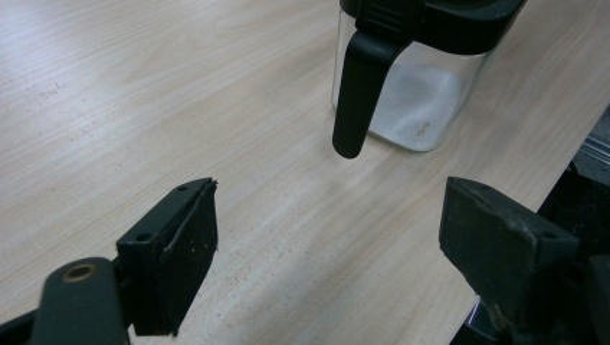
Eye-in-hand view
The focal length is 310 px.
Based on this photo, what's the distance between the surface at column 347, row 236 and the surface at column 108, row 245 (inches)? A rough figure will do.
Roughly 4 in.
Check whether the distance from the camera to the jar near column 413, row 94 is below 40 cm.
Yes
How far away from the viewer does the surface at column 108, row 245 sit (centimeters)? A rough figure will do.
The surface at column 108, row 245 sits about 15 cm away.
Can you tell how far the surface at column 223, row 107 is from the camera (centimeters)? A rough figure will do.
About 20 cm.
